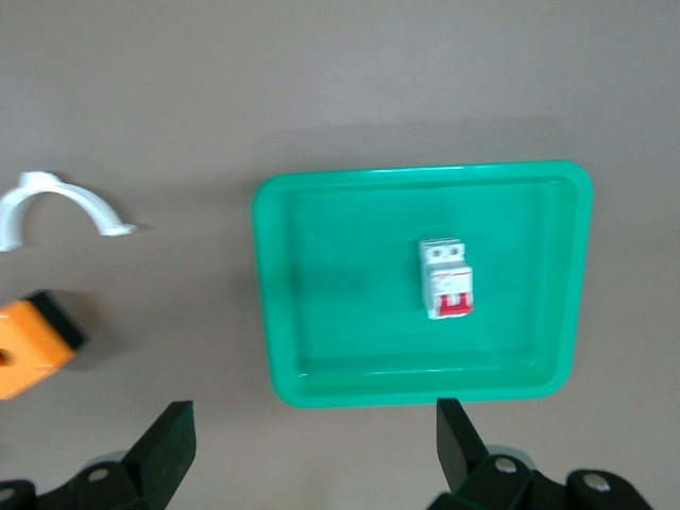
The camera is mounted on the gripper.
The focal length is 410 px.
how far do I still have to push forward to be even with the green tray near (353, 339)
In cm, please. Round it. Don't use digits.
=> thirty-one centimetres
Say whether the arm needs to shift left or right to align with the green tray.
=> right
